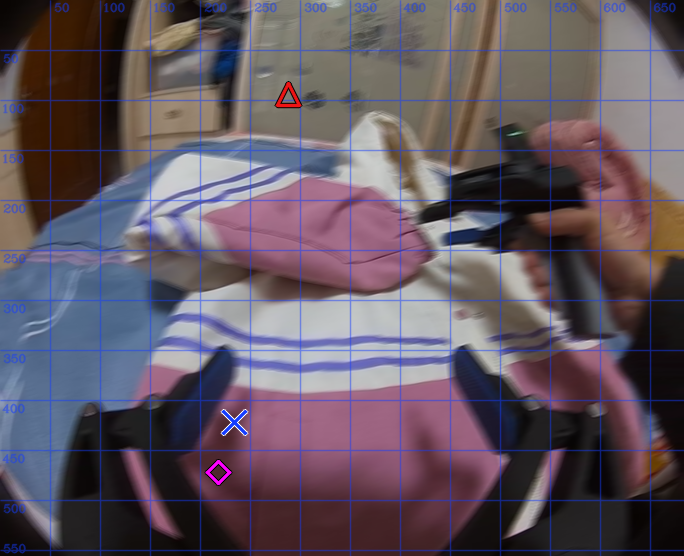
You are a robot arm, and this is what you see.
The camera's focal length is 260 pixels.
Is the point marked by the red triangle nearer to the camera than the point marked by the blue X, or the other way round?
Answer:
The point marked by the blue X.
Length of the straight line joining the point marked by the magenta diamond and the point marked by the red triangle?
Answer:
1087 millimetres.
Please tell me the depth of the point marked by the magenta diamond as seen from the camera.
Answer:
94 millimetres.
